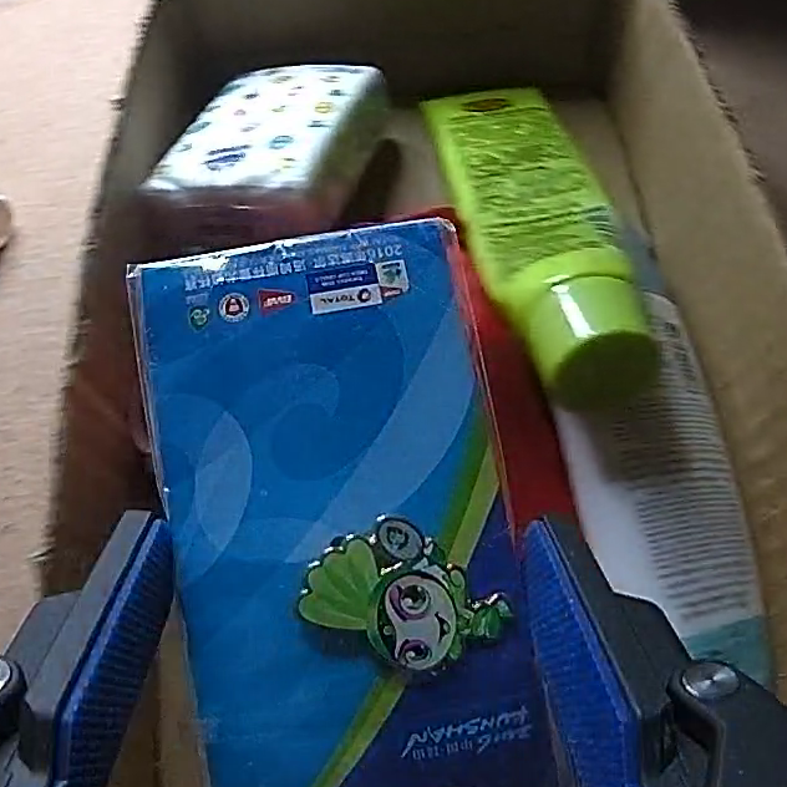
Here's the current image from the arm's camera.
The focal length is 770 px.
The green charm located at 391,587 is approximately 19 mm in width.
